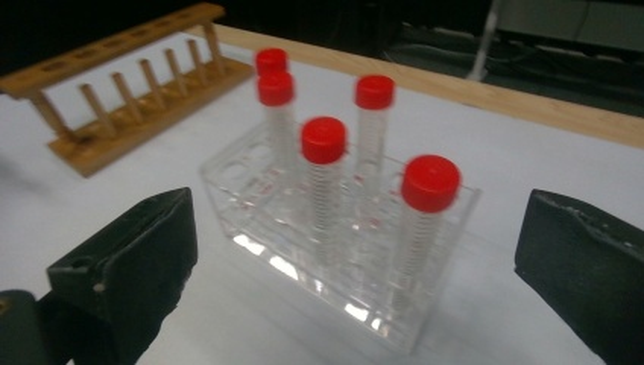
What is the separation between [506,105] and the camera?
0.40m

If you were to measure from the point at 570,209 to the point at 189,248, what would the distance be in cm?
9.0

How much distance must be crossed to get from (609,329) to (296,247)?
202 millimetres

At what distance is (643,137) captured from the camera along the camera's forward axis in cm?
34.6

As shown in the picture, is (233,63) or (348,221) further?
(233,63)

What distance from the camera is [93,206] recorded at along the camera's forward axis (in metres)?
0.29

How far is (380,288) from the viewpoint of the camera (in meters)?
0.22

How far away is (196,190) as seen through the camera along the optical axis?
11.80 inches

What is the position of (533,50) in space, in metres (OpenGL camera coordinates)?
(1.118, 0.693, -1.715)

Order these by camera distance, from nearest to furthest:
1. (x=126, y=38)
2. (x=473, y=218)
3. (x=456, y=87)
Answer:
(x=473, y=218), (x=126, y=38), (x=456, y=87)

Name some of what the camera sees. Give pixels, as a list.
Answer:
- clear rack (251,189)

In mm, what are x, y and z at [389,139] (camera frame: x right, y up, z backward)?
(70, 45, -337)

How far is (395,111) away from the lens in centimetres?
37.2

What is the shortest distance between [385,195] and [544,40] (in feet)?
6.62

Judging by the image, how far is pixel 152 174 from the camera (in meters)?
0.32

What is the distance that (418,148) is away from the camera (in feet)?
1.07

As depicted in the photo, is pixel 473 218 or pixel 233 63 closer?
pixel 473 218

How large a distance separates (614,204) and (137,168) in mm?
424
